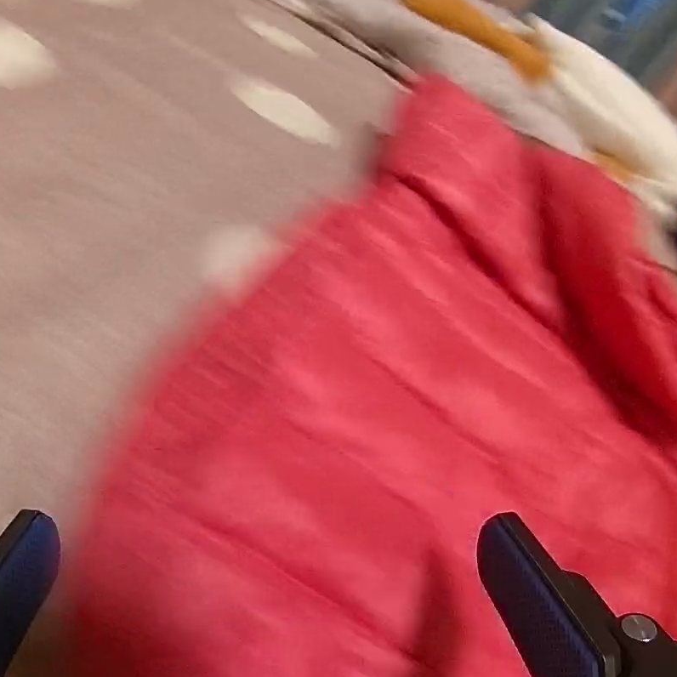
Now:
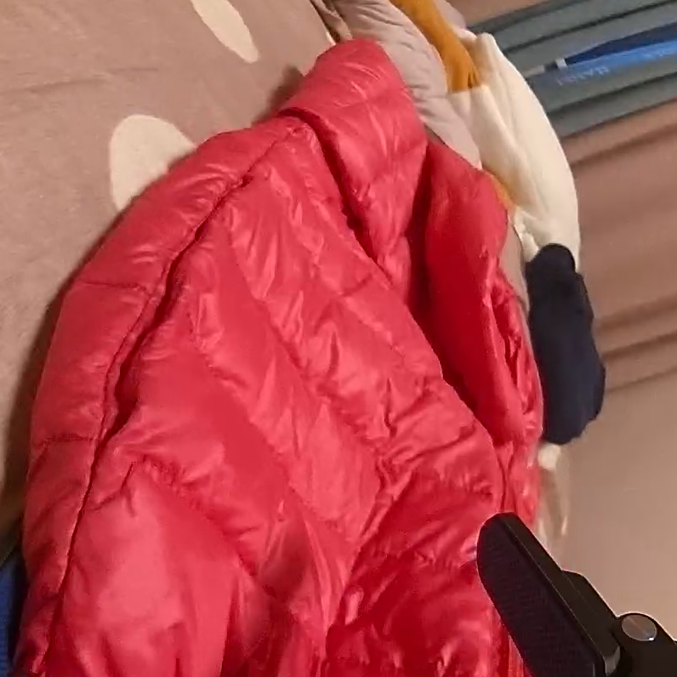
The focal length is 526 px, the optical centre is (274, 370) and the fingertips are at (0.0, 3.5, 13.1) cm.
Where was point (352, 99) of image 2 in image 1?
[443, 145]
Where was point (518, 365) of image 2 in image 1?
out of view
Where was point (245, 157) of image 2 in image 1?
[349, 236]
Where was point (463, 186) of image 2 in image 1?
[577, 187]
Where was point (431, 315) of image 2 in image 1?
[588, 333]
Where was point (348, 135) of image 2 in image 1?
[449, 182]
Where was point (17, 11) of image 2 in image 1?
[82, 183]
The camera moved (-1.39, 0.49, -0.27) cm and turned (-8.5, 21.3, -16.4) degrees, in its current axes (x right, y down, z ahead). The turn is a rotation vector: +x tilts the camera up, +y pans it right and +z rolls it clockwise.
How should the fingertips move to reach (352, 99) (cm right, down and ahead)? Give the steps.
Match in image 1: (443, 145)
Lens distortion: too large to triangulate
Estimated depth ≈ 26.9 cm
Right of the camera ≈ 4.4 cm
Down from the camera ≈ -15.5 cm
Offset = (right, down, depth) - fingertips = (4.4, -15.5, 26.9) - (0.0, 3.5, 13.1) = (4.4, -19.0, 13.8) cm
If I closed now, would that point be between the fingertips? no
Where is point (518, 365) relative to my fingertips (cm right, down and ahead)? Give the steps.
Match in image 1: out of view, so can't triangulate
Estimated depth ≈ 31.5 cm
Right of the camera ≈ 15.8 cm
Down from the camera ≈ -0.3 cm
Offset = (right, down, depth) - fingertips = (15.8, -0.3, 31.5) - (0.0, 3.5, 13.1) = (15.8, -3.8, 18.4) cm
If I closed now, would that point be between the fingertips? no
